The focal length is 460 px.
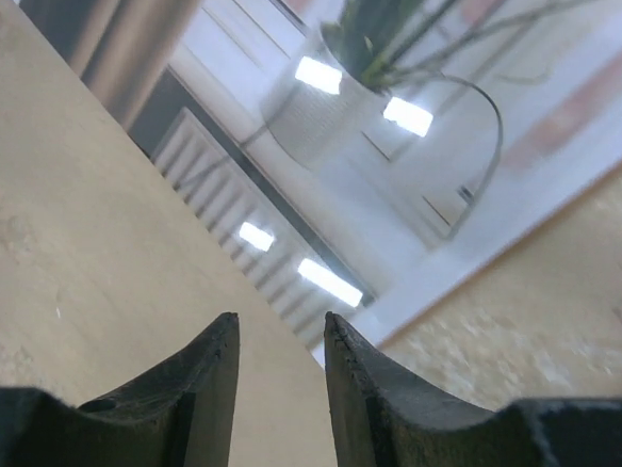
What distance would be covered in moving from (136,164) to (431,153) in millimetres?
167

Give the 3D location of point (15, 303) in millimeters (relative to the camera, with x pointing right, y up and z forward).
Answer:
(-232, -55, 347)

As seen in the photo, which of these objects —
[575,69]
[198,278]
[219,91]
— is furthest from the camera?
[198,278]

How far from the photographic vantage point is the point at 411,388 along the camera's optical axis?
0.278 feet

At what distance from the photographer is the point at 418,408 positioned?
7.1 cm

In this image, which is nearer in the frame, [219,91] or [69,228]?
[219,91]

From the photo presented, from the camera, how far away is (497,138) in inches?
7.11

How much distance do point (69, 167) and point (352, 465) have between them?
27.7 cm

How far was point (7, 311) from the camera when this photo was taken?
0.354m

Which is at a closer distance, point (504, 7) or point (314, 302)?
point (504, 7)

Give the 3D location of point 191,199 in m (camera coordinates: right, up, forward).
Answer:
(-0.065, 0.018, 0.249)

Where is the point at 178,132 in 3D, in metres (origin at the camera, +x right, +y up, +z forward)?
(-0.070, 0.053, 0.242)

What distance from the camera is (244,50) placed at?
0.217 metres

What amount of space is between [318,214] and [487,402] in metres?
0.113

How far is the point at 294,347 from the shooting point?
0.801 ft

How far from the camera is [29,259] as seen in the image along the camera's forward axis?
1.073 ft

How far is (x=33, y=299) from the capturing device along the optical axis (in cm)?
33.6

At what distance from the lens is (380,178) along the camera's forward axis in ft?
0.663

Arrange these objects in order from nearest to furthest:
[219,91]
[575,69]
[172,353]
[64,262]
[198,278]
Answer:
[575,69] → [219,91] → [198,278] → [172,353] → [64,262]

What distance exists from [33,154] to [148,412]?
0.296m

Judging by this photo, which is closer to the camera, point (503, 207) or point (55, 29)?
point (503, 207)

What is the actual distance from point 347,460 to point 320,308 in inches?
5.64

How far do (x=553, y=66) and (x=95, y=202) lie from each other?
25.4cm
